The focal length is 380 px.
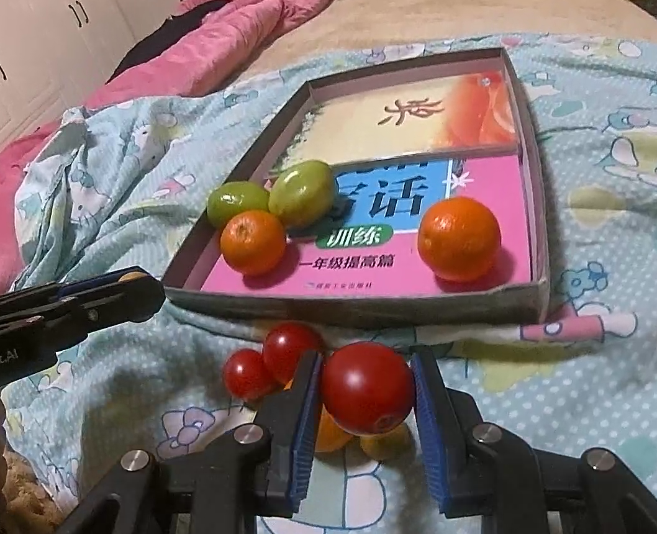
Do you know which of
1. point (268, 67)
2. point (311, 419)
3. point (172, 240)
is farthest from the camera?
point (268, 67)

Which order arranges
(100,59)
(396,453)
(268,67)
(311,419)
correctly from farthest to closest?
1. (100,59)
2. (268,67)
3. (396,453)
4. (311,419)

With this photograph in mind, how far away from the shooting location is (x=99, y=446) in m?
0.197

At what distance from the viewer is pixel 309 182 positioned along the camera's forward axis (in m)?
0.237

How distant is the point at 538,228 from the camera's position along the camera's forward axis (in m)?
0.157

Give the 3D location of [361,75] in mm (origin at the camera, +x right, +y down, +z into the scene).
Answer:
(31, -207, 374)

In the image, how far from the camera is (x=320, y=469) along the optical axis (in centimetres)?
15.8

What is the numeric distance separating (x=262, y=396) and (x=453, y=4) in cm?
77.1

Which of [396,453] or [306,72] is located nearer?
[396,453]

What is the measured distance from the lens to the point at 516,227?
19.0cm

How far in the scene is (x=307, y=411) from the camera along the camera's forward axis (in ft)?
0.291

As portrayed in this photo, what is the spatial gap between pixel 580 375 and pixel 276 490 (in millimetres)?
130

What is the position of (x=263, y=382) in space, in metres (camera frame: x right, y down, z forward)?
(-0.033, 0.058, 0.185)

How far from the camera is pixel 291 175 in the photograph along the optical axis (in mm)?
241

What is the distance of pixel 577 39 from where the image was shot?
0.321 meters

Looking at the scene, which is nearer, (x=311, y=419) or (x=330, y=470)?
(x=311, y=419)

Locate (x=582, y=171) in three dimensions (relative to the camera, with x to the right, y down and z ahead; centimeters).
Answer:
(15.3, -5.9, 18.9)

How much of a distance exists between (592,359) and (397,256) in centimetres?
11.7

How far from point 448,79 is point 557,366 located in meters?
0.295

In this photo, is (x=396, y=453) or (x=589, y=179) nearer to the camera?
(x=396, y=453)

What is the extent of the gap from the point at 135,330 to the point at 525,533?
0.246 meters

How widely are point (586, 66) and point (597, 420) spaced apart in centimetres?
34.8

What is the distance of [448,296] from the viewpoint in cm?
14.4
